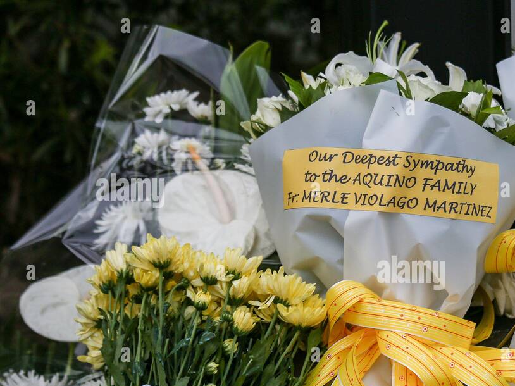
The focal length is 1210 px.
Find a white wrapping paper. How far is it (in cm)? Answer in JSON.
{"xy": [359, 261], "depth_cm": 122.9}
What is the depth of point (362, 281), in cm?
124.1
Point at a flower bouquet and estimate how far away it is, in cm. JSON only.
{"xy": [402, 259], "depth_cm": 122.9}
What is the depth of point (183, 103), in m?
1.471
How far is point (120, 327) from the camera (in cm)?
120.3
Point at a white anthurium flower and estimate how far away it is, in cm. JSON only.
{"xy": [207, 216], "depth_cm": 138.2}
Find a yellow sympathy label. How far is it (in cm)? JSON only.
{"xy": [390, 182], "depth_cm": 121.4}
